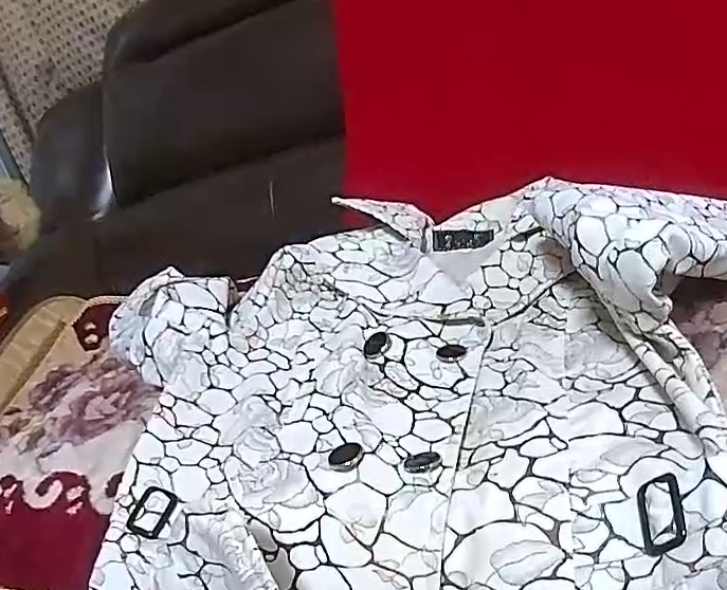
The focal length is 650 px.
For this image, determine the depth of the spot at pixel column 353, row 457.
408 millimetres
Along the viewing direction, how far away is the spot at pixel column 446, row 572?
337 millimetres
The spot at pixel column 453, row 421 to the spot at pixel column 320, row 110, how far?
568 millimetres
